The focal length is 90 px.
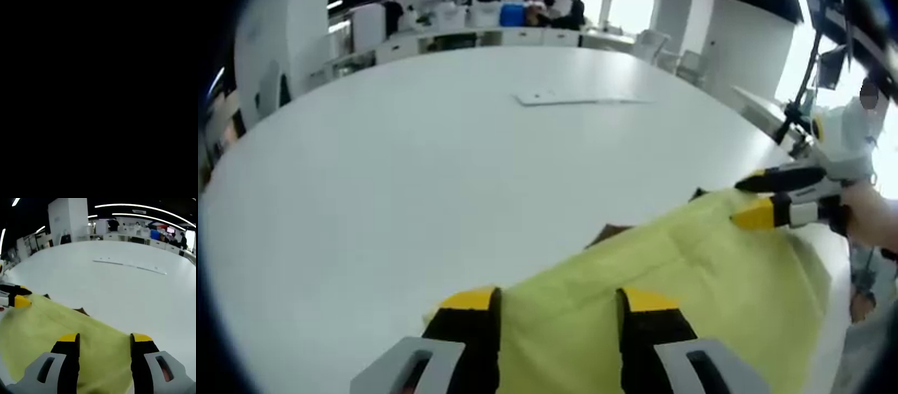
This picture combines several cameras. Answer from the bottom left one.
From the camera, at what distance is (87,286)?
21.6 centimetres

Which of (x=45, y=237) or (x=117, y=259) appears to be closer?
(x=117, y=259)

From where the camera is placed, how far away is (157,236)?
1.31 meters

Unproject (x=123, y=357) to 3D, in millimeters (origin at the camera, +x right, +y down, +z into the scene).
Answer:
(31, 82, 90)

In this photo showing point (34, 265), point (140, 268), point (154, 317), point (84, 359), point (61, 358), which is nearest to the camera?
point (61, 358)

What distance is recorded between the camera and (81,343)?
11.2 centimetres

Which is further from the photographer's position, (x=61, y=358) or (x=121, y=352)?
(x=121, y=352)

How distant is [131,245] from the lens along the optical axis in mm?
592

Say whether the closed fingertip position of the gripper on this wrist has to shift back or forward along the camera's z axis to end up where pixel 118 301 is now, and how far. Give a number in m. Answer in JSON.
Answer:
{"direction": "forward", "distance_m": 0.043}

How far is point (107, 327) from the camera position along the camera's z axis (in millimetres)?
125

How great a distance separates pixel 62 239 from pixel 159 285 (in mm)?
2798

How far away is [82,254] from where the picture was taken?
1.483 feet

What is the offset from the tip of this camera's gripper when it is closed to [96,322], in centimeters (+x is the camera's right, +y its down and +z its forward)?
(-2.4, -1.5, 0.5)

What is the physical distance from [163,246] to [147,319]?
7.137 ft

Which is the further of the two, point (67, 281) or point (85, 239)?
point (85, 239)

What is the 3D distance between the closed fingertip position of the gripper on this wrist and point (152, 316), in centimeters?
8.0

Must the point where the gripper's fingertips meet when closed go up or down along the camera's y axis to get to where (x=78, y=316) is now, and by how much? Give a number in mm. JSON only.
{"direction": "up", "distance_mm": 22}

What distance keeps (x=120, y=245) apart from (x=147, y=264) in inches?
14.22

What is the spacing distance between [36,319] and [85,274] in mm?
188

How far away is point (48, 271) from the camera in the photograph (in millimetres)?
333

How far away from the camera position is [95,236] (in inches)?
105.32

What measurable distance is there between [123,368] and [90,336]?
0.07 metres

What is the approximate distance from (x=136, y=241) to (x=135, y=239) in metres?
0.09

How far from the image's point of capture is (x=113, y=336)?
114mm

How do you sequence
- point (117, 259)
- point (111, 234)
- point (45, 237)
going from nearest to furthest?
point (117, 259) → point (111, 234) → point (45, 237)

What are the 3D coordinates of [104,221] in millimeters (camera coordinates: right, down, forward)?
(114, -1908, 1623)

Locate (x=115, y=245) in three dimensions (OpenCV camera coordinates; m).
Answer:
(0.125, -0.373, 0.559)
